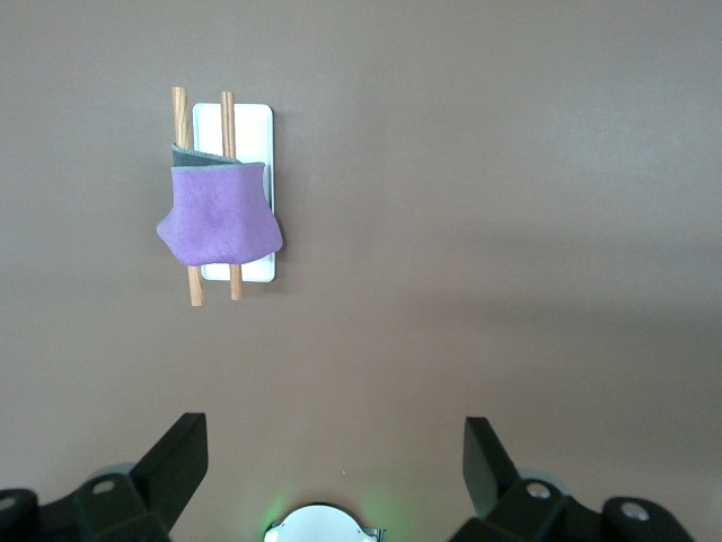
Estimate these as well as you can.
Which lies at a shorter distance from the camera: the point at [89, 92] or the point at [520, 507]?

the point at [520, 507]

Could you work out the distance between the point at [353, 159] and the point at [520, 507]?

53.7 cm

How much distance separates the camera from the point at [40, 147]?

60.3 cm

